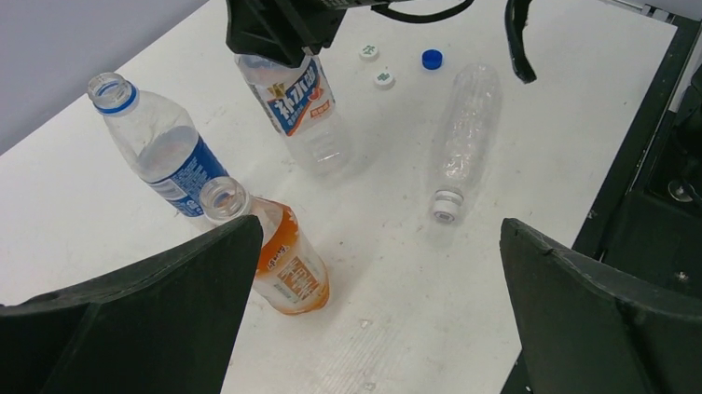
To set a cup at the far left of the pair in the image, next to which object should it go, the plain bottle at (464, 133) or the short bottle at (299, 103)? the short bottle
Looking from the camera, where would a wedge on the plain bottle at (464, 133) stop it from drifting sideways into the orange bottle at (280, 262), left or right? left
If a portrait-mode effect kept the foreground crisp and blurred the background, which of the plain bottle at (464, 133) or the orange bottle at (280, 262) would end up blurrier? the plain bottle
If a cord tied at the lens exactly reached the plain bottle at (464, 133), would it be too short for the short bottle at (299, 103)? no
